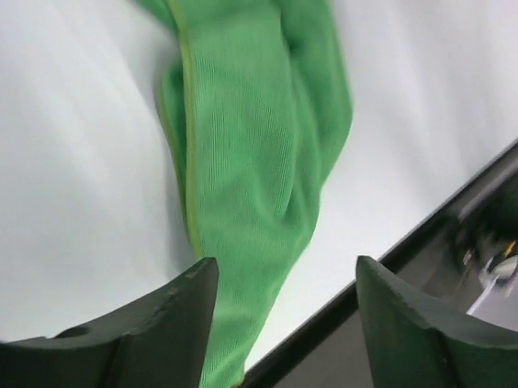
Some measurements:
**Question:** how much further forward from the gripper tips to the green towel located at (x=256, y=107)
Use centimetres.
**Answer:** 16.2

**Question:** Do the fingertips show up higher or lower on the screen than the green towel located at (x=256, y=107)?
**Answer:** lower

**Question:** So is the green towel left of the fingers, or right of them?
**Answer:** left

